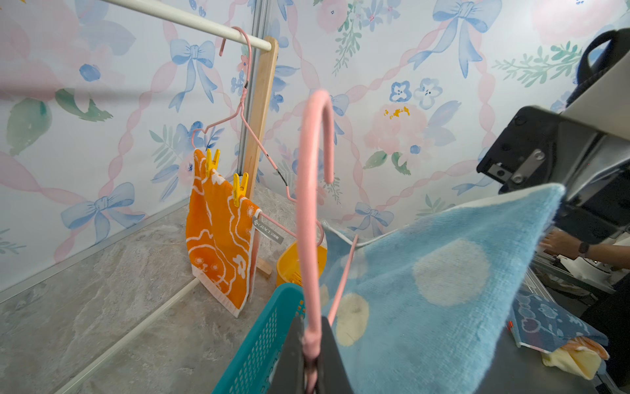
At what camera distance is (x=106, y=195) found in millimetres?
494

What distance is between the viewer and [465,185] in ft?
2.297

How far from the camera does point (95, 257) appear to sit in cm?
46.8

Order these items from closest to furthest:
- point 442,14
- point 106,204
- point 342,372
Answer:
point 342,372 < point 106,204 < point 442,14

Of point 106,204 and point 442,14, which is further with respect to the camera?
point 442,14

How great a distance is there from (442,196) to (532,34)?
42.6 centimetres

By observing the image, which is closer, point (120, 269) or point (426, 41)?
point (120, 269)

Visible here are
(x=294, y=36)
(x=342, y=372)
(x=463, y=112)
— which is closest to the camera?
(x=342, y=372)

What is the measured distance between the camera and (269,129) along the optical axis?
85.7 cm

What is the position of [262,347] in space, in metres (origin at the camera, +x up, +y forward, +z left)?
(-0.235, 0.376, 0.082)

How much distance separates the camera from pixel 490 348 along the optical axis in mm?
91

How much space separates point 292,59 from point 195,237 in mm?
604

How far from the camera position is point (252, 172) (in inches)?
18.31

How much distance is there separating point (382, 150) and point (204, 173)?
559 mm

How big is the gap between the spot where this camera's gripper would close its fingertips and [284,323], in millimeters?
390

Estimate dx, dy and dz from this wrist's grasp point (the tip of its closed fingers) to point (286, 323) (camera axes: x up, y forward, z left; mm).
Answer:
(-180, 348, 48)

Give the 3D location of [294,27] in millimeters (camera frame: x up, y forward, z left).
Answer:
(513, 694, 51)

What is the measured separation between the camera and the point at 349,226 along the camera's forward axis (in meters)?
0.897

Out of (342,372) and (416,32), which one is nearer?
(342,372)

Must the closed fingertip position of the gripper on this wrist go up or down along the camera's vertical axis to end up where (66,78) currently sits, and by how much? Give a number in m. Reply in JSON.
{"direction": "up", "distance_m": 0.241}

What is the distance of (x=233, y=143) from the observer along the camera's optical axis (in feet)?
2.793

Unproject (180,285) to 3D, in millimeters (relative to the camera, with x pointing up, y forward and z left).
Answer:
(-171, 477, 282)

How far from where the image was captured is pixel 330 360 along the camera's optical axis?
0.226 ft

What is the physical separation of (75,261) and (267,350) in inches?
16.99

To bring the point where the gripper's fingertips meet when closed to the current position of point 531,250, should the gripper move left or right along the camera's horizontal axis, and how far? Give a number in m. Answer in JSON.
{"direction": "right", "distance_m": 0.095}

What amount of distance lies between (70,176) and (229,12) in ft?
1.763

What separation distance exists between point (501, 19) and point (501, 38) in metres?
0.038
